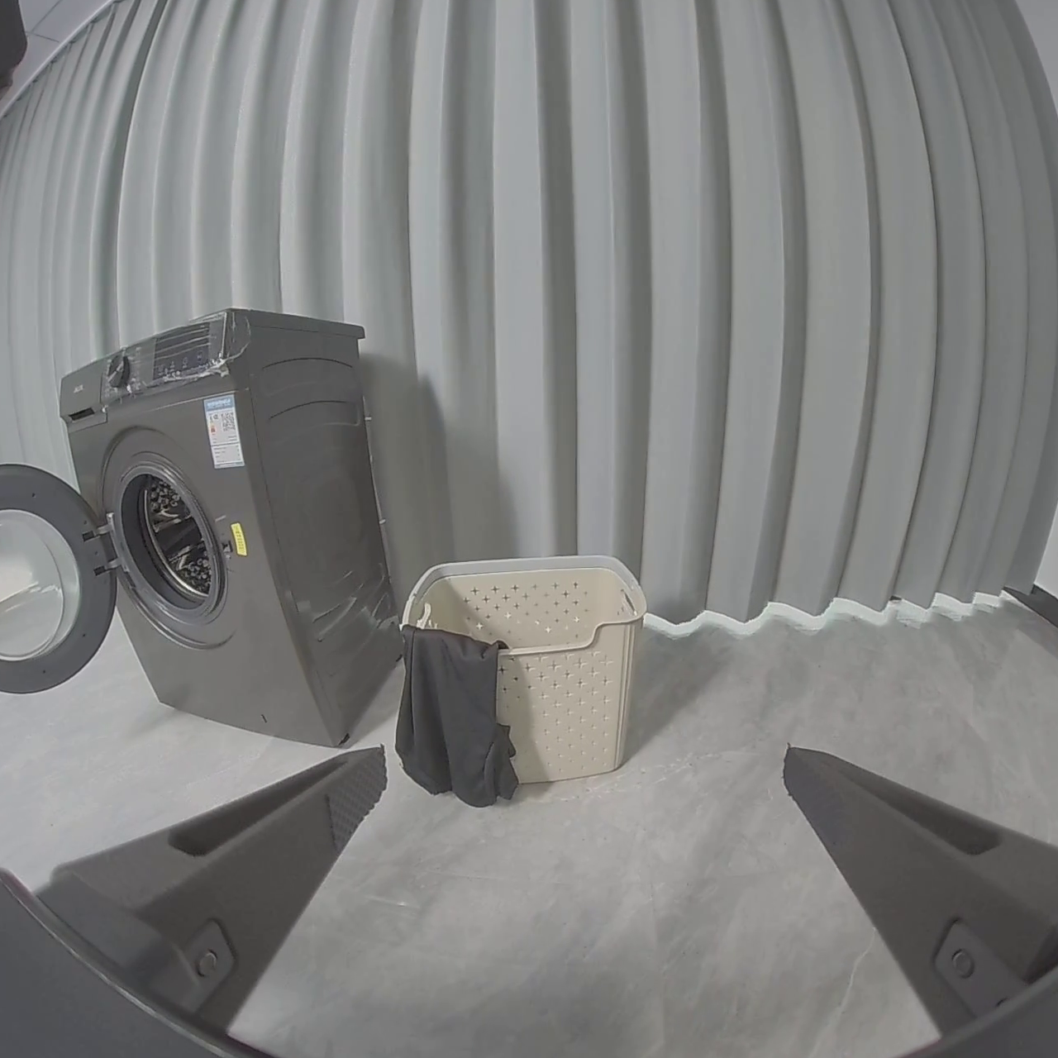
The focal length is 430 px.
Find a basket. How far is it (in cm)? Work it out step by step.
Pixel: (566, 614)
Opposite edges: (521, 559), (534, 781)
Size in pixels = sqrt((534 - 521)**2 + (781 - 559)**2) = 222 px
True size ~ 42.3 cm
Distance = focal length * true size / size in pixels = 430 * 42.3 / 222 = 81.9 cm
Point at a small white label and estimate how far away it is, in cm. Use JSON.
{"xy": [219, 407], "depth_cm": 52.2}
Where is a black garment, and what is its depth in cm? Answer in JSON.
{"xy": [455, 746], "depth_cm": 60.7}
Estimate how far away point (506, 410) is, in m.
1.09
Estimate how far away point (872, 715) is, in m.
0.83
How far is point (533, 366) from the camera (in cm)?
100.0
